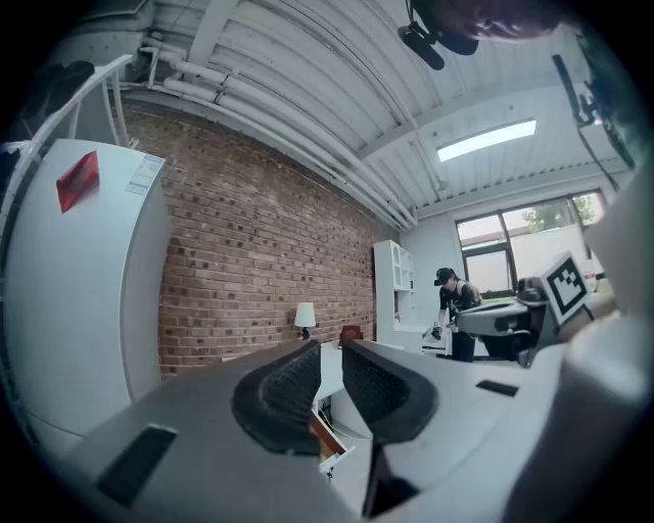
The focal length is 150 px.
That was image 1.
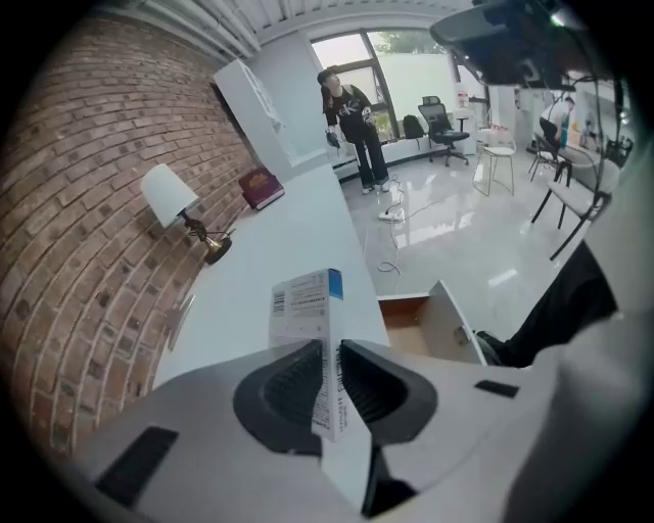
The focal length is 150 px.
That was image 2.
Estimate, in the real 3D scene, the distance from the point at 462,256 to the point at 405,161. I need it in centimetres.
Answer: 234 centimetres
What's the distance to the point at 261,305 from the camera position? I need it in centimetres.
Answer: 27 centimetres
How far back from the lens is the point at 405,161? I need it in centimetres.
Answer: 235 centimetres
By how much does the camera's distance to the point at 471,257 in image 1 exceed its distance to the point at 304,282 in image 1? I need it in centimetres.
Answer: 93 centimetres
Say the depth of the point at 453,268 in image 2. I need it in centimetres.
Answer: 90 centimetres
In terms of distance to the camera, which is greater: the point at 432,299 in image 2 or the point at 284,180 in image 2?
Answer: the point at 284,180 in image 2
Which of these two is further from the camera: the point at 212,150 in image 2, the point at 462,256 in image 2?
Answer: the point at 462,256 in image 2
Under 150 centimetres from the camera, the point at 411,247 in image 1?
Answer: nope
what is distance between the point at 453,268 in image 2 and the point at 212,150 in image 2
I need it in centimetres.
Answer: 178 centimetres
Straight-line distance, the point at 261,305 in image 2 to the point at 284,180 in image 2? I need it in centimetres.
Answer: 145 centimetres
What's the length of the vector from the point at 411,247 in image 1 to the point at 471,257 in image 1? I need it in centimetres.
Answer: 118 centimetres
